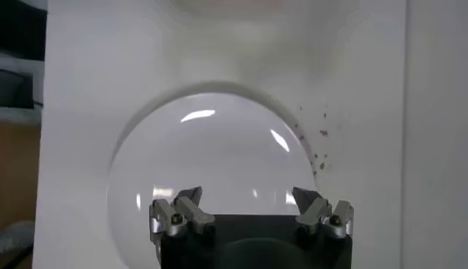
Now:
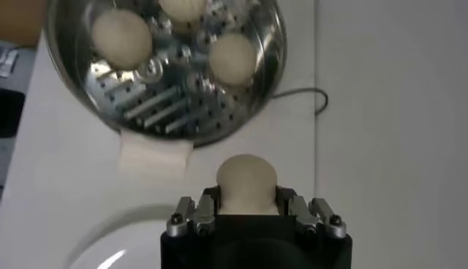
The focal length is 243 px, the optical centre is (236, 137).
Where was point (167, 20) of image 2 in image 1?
out of view
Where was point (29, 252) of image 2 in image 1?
[83, 131]
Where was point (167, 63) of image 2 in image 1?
out of view
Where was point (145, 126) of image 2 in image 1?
out of view
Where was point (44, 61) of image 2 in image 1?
out of view
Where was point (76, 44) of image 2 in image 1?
out of view
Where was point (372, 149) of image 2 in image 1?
out of view
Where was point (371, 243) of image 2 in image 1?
out of view
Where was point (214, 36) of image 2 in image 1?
out of view
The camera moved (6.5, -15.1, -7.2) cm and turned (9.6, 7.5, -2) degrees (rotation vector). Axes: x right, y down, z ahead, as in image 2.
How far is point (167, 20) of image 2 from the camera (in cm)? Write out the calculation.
In image 1: out of view, so can't triangulate
Depth by eye ~ 37.6 cm
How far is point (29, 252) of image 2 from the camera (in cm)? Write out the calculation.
In image 1: (83, 131)
Lens distortion: small
Corrected for the turn = (83, 131) rotated by (-9.6, -7.5, 2) degrees = (32, 167)
Disparity in y = 167 - 252 = -85 px
Pixels from centre = 167 - 137 = 30 px
Depth = (focal length * move down - pixels from centre * move ahead) / disparity = (243 * (-15.1) - 30 * (-7.2)) / (-85) = (-3669.3 - (-216)) / (-85) = -3453.3 / (-85) = 40.6 cm
